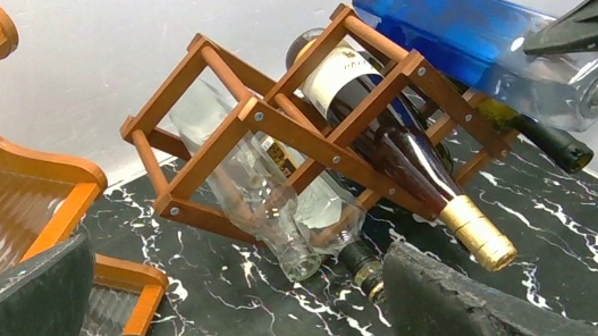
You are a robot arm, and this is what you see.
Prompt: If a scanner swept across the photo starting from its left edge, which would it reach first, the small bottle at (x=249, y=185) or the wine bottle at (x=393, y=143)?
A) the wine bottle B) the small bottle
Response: B

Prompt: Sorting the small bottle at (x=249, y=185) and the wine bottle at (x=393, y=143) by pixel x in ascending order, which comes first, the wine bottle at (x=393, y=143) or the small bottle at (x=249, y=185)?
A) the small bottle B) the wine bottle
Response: A

